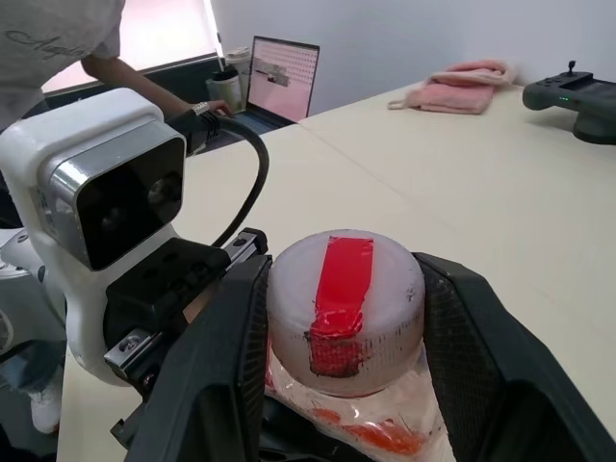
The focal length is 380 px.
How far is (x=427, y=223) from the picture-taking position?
0.404 metres

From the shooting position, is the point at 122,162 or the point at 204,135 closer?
the point at 122,162

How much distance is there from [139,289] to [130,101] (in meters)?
0.064

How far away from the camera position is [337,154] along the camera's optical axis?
0.568 metres

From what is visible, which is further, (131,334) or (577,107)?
(577,107)

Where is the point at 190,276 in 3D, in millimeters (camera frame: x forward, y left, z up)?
(139, 41, -17)

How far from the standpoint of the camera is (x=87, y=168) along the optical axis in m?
0.101

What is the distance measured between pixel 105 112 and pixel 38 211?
1.37 inches

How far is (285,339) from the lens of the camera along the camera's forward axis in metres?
0.082

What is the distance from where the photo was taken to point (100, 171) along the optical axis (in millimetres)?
102

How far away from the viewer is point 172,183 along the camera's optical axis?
0.135 meters

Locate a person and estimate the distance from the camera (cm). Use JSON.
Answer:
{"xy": [59, 38], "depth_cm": 80.2}

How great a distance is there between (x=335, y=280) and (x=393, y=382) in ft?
0.089

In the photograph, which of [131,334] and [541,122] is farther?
[541,122]

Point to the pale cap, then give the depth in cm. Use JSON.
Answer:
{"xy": [343, 290], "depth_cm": 8.1}

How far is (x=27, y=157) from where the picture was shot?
9.6 centimetres

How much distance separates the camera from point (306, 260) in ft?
0.292

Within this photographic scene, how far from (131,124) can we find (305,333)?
3.34 inches

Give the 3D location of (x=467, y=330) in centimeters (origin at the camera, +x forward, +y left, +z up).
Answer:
(6.6, -2.9, -1.8)
